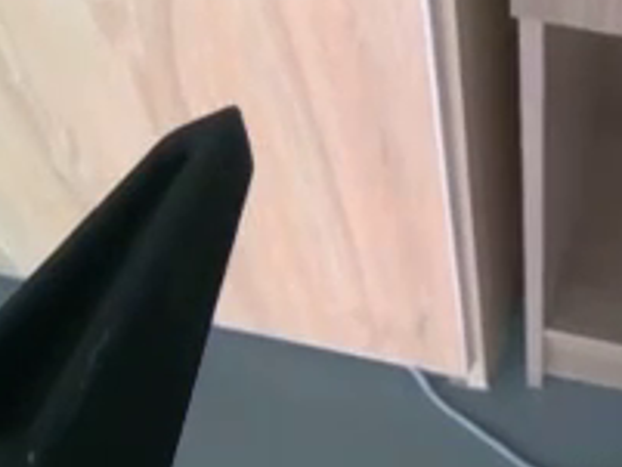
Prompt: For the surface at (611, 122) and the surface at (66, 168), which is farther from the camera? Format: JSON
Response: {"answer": "surface at (611, 122)"}

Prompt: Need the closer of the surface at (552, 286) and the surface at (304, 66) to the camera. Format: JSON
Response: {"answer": "surface at (304, 66)"}

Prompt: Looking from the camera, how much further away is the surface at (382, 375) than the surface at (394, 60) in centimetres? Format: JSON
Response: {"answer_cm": 43.5}

